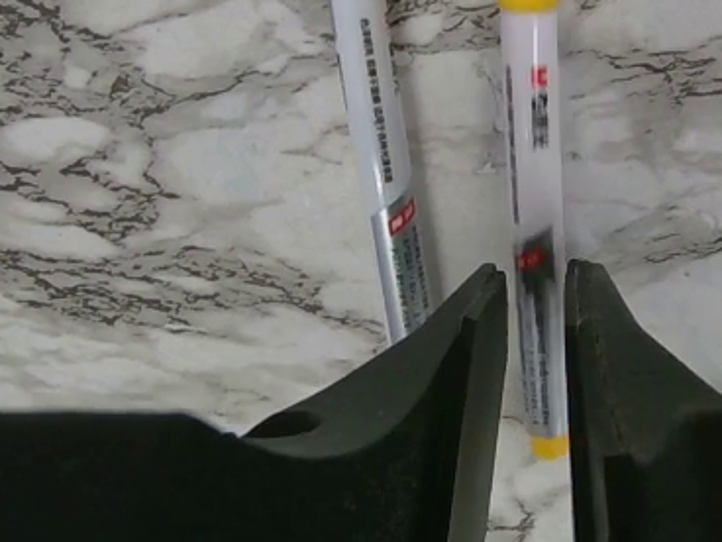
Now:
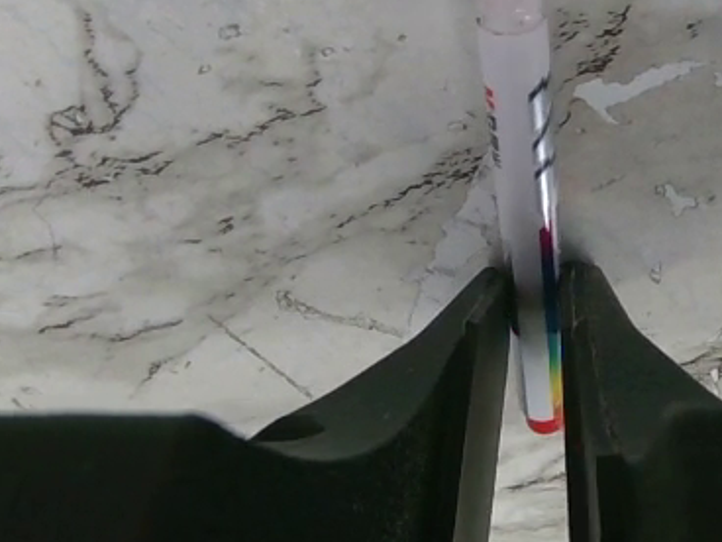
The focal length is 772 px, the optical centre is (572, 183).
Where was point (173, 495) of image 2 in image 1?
on the gripper
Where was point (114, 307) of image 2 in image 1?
out of view
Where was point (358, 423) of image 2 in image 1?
on the gripper
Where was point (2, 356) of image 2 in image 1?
out of view
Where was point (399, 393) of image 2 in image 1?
on the gripper
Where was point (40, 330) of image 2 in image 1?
out of view
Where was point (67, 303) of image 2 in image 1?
out of view
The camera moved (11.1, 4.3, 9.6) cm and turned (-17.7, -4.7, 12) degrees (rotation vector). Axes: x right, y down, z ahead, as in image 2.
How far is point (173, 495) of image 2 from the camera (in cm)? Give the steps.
Same point in image 1: it moves with the camera, so can't triangulate
Depth by eye ≈ 3.2 cm
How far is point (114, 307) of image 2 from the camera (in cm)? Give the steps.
Same point in image 1: out of view, so can't triangulate
Depth by eye ≈ 15.1 cm
